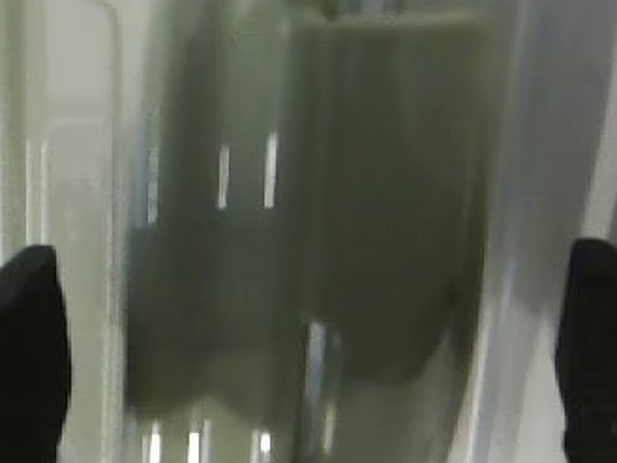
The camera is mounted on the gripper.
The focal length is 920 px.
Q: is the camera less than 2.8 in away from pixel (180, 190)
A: no
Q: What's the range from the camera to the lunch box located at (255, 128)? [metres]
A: roughly 0.096 m
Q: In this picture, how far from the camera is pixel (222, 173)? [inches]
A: roughly 4.0 in
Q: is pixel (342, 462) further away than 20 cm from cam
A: no
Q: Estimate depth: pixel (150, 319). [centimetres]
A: roughly 11.1 cm
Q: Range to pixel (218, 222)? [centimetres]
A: roughly 10.3 cm
